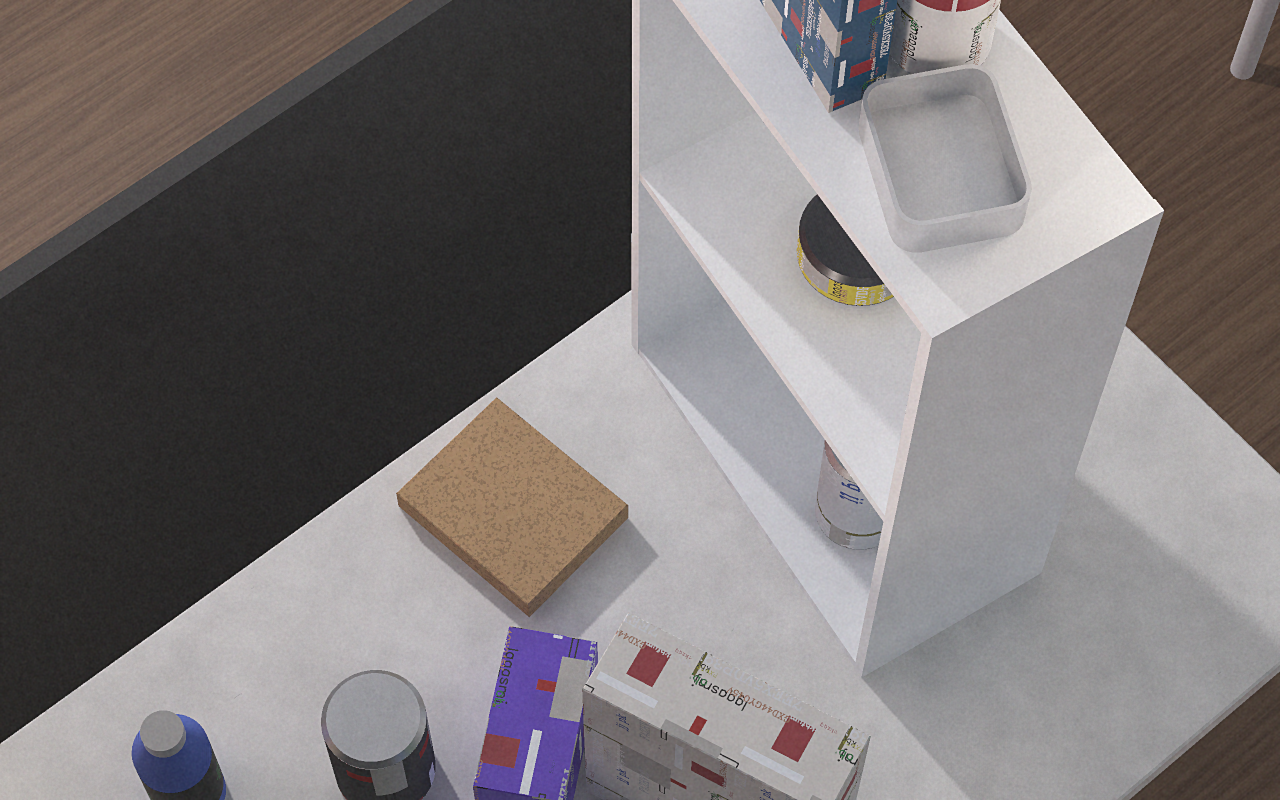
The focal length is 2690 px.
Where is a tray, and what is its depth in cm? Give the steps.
Pixel: (944, 158)
Opposite edges: (919, 73), (970, 242)
Span in pixels = sqrt((970 - 919)^2 + (242 - 73)^2) = 177 px
True span: about 10.9 cm
Depth = focal length * true span / span in pixels = 2690 * 10.9 / 177 = 165.7 cm
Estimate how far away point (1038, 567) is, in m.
2.038
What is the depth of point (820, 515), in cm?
204.1
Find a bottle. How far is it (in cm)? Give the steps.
Pixel: (176, 759)
Opposite edges: (132, 755), (214, 755)
Span in pixels = 214 - 132 = 82 px
True span: about 5.7 cm
Depth = focal length * true span / span in pixels = 2690 * 5.7 / 82 = 187.0 cm
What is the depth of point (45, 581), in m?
2.396
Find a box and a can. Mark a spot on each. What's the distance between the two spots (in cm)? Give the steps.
Box: at (512, 506), depth: about 205.2 cm
Can: at (378, 738), depth: about 187.6 cm
Gap across the image: about 17.7 cm
Depth gap = 205.2 - 187.6 = 17.6 cm
Total distance = sqrt(gap across the image^2 + depth gap^2) = sqrt(17.7^2 + 17.6^2) = 25.0 cm
